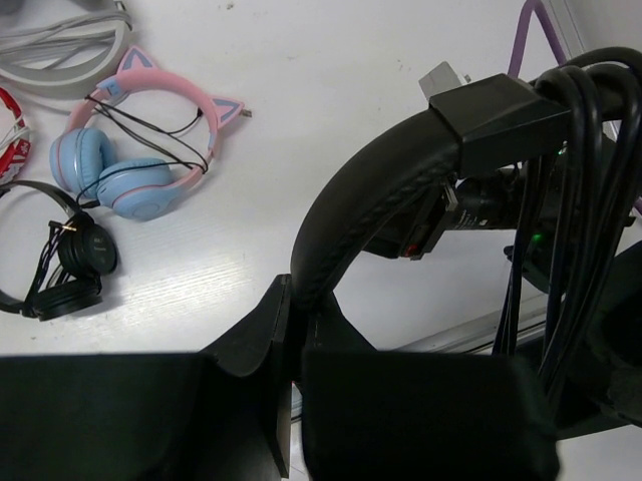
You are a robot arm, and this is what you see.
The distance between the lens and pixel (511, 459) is 3.0 cm.
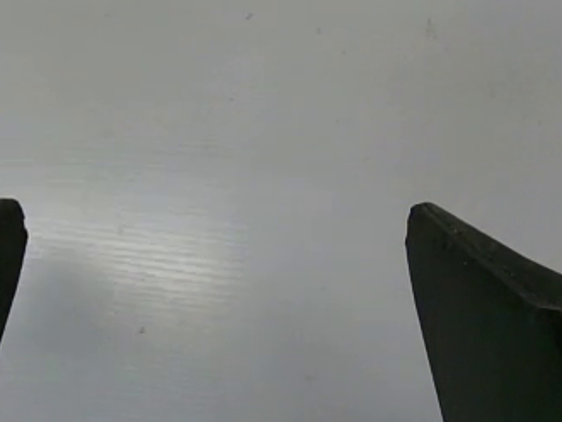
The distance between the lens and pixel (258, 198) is 41.1 cm.
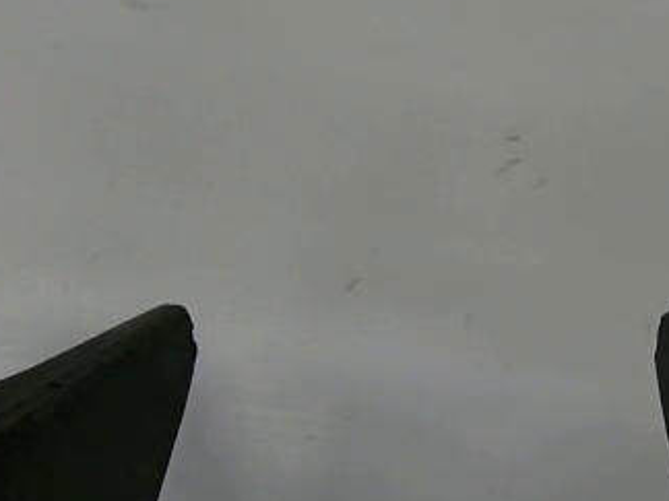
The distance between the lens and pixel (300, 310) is 31.2 cm.
